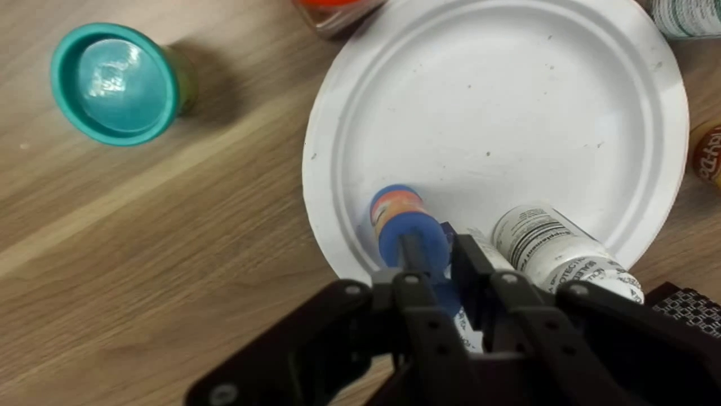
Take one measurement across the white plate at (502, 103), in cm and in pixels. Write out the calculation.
Physical size ≈ 21.2 cm
Opposite edges: (305, 146), (688, 122)
Apparent size = sqrt((688 - 305)^2 + (146 - 122)^2) = 384 px
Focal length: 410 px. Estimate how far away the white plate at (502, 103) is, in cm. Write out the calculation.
Distance from the camera = focal length * physical size / apparent size = 410 * 21.2 / 384 = 22.6 cm
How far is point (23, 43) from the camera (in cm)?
21.8
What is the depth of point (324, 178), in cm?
22.8
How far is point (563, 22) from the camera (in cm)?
21.8
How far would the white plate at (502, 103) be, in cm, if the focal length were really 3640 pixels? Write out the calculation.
Distance from the camera = focal length * physical size / apparent size = 3640 * 21.2 / 384 = 201.0 cm
